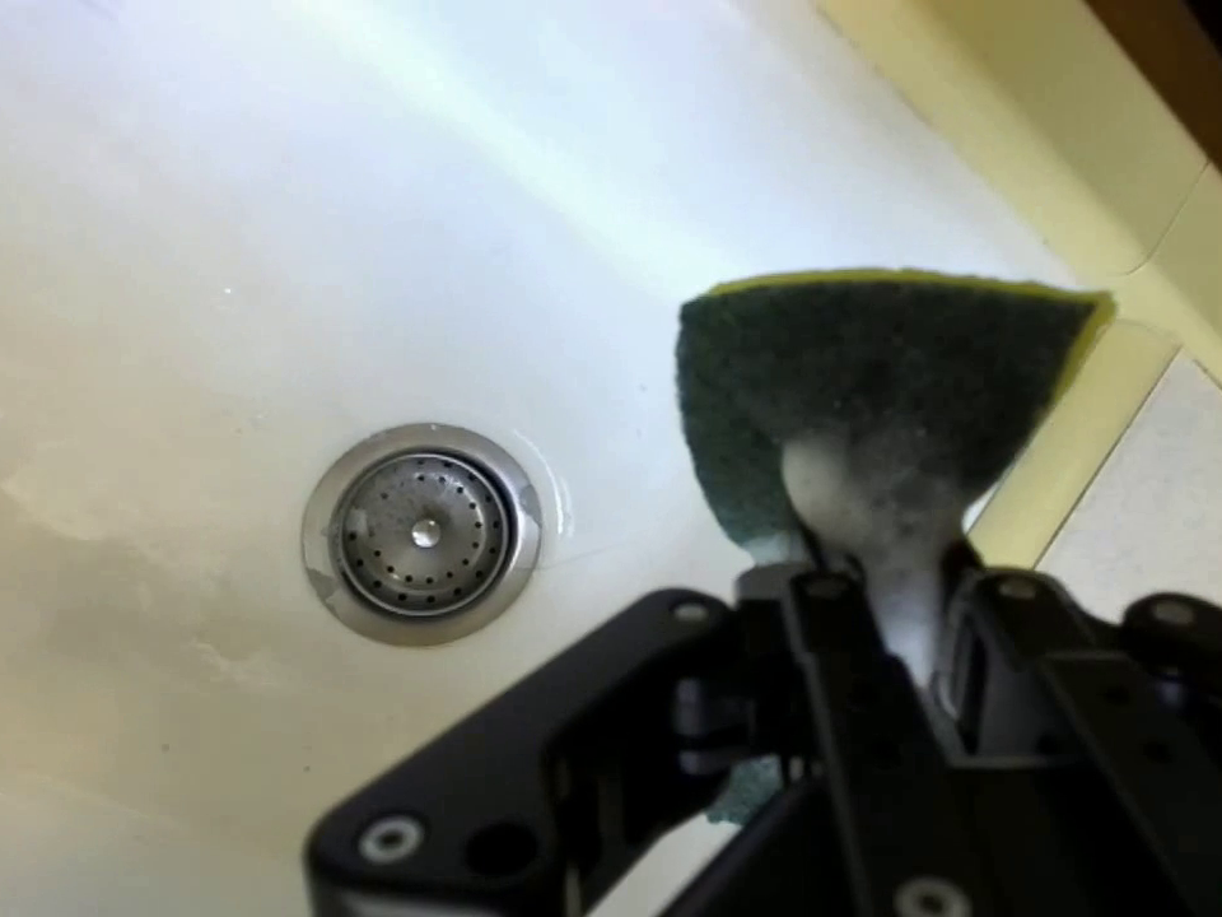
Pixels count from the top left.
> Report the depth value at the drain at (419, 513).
The depth is 455 millimeters.
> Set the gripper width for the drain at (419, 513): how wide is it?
I'd estimate 110 millimeters.
